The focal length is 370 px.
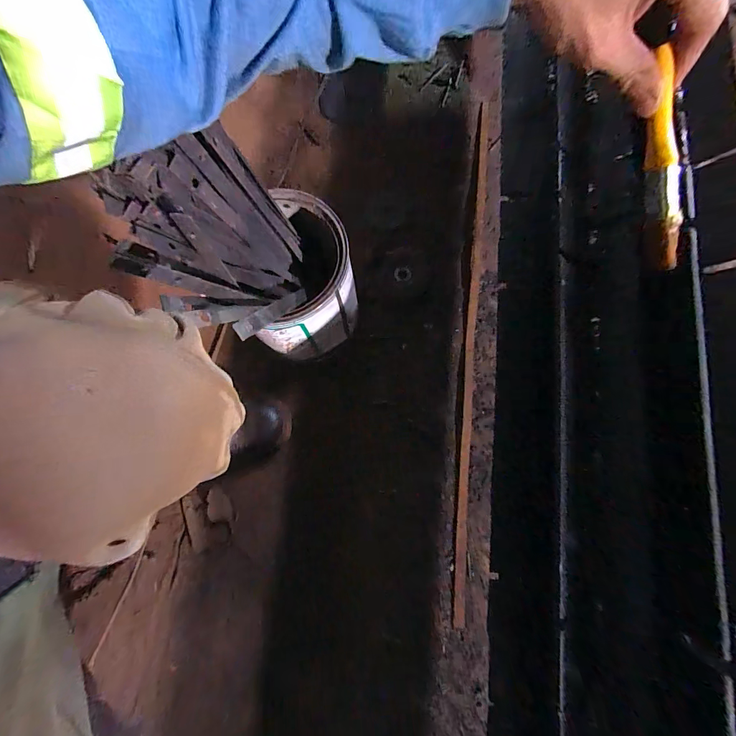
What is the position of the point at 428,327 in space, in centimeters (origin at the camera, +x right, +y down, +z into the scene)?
(10.0, -6.6, 60.9)

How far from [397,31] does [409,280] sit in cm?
39.0

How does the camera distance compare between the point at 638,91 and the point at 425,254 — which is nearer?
the point at 638,91

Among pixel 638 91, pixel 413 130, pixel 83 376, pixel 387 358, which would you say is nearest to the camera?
pixel 83 376

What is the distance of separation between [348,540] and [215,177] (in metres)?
0.513

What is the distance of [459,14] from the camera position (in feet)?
0.776

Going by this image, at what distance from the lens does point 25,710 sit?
0.253 metres

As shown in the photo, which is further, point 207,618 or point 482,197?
point 482,197

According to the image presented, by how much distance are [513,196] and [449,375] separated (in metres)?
0.273

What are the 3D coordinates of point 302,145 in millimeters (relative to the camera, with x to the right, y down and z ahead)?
(-120, -411, 684)

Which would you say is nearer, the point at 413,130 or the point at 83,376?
the point at 83,376

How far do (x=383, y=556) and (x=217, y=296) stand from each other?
0.455m

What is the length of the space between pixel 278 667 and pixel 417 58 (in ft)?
2.352

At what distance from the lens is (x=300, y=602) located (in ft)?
1.779

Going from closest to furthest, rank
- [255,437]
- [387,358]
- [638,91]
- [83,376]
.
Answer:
[83,376], [638,91], [255,437], [387,358]

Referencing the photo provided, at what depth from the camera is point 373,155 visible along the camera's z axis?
2.211ft

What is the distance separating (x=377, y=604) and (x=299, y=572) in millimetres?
126

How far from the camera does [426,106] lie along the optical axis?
0.678 metres

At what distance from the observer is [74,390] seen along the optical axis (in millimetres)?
156

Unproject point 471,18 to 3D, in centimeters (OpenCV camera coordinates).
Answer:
(6.8, -22.9, 24.3)

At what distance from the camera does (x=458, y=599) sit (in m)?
0.534

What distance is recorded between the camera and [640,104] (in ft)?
0.792

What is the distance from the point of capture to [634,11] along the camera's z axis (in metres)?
0.208
